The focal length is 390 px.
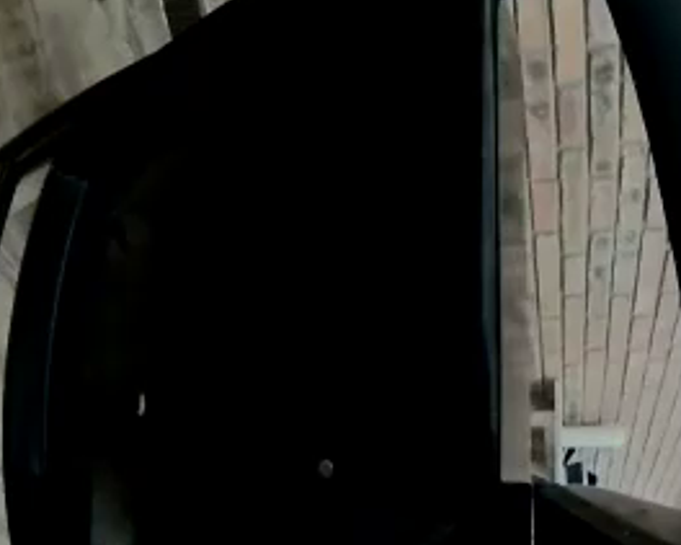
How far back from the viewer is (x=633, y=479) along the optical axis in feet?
3.493

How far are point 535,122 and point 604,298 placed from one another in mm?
430

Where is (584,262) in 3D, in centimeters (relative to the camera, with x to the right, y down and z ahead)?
(49.4, -2.8, 69.9)

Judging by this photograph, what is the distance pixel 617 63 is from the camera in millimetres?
484

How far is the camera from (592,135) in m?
0.565

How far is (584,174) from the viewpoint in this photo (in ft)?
1.993

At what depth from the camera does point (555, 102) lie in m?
0.567

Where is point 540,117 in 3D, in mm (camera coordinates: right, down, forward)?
(324, -281, 594)

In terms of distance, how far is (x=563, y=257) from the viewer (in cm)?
71.4

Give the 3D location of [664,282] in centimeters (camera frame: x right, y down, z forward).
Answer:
(67.7, 1.4, 63.5)

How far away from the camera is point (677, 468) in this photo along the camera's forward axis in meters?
0.950

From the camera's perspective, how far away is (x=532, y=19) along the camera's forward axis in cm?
51.8

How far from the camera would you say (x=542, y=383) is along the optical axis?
3.080 feet
